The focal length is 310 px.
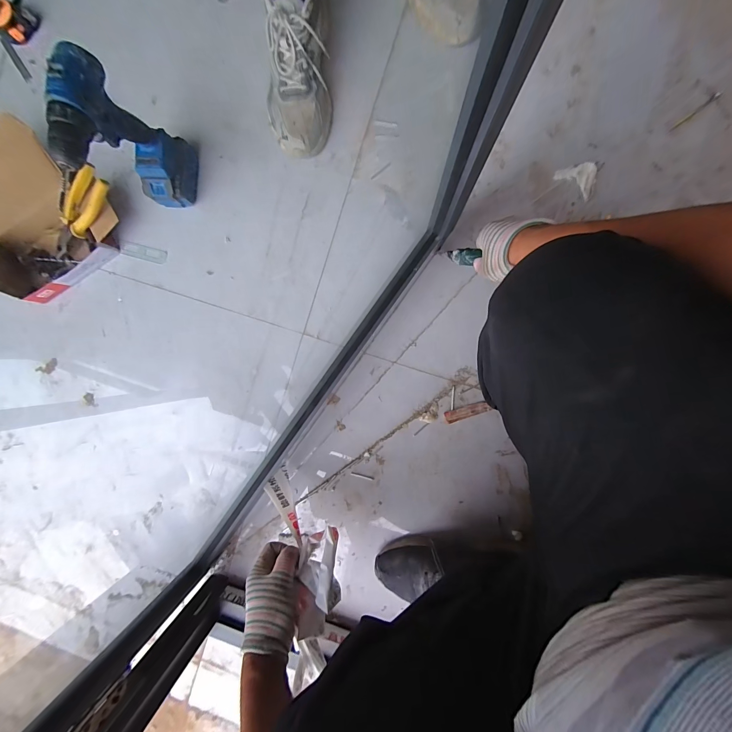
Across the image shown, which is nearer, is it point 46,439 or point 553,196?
point 553,196

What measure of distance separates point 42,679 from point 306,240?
1133 mm

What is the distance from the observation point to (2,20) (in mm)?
620

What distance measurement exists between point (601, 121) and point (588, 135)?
3.3 cm

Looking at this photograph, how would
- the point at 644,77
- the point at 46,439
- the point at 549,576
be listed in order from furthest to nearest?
the point at 46,439
the point at 644,77
the point at 549,576

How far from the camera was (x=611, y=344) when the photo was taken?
18.4 cm

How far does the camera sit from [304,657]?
41.6cm

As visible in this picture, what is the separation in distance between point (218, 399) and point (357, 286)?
0.356 metres

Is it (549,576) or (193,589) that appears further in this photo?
(193,589)

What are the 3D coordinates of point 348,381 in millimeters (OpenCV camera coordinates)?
(-35, 30, 604)

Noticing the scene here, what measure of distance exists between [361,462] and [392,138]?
2.058ft

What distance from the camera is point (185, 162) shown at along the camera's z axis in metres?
0.590

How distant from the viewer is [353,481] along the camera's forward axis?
1.979ft

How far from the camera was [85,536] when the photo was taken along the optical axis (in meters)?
0.645

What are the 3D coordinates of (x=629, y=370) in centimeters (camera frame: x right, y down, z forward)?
(15.3, 0.3, 17.9)

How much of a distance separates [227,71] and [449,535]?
3.447 ft

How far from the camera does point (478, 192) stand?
0.584m

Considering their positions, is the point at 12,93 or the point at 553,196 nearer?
the point at 553,196

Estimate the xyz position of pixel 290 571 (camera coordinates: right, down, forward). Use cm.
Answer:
(-10.5, 28.4, 42.6)

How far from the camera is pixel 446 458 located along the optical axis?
58.6 cm

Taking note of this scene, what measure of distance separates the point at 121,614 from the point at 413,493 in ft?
2.217

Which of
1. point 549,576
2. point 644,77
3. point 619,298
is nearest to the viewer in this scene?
point 619,298

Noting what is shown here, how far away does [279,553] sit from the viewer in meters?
0.458
